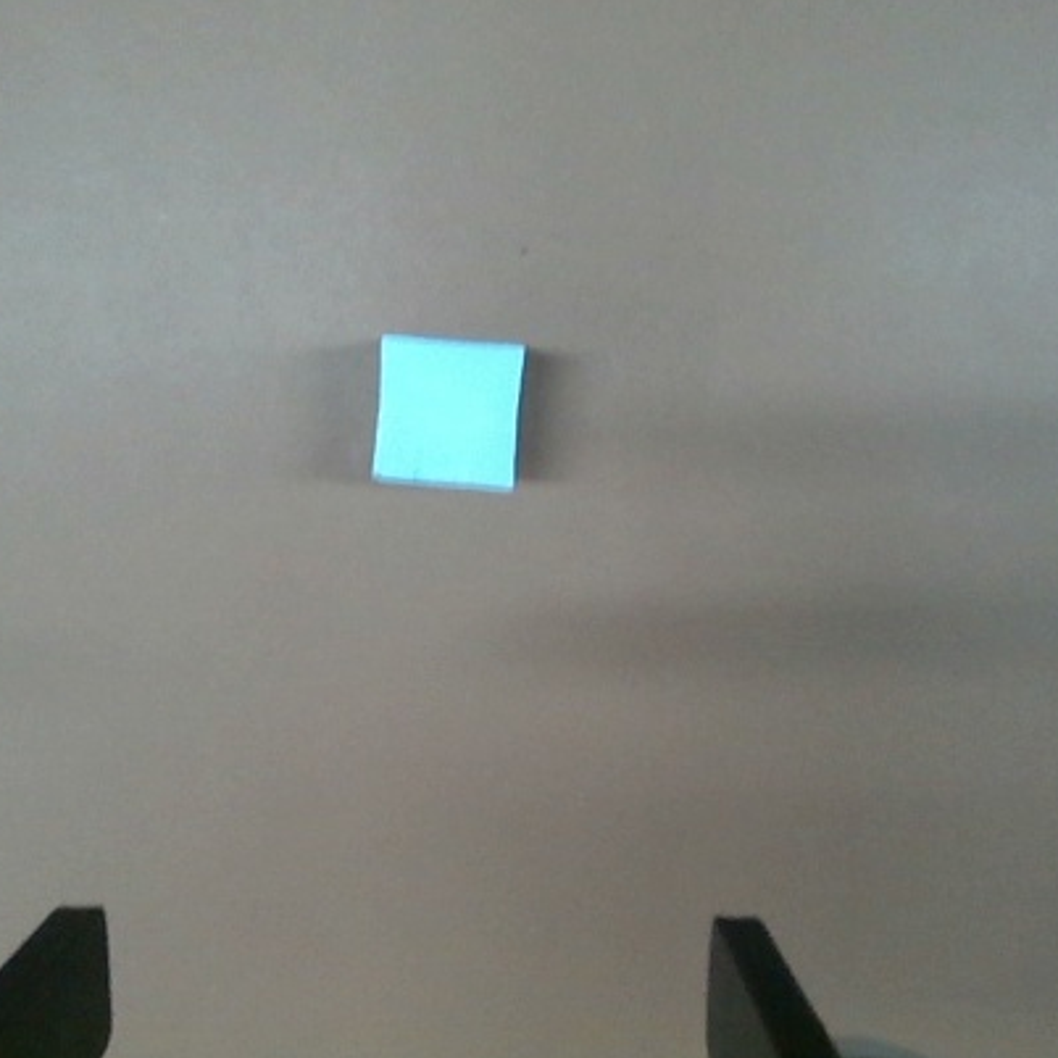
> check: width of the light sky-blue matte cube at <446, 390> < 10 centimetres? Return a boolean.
True
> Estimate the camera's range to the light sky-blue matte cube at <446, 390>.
I'd estimate 42.4 centimetres.
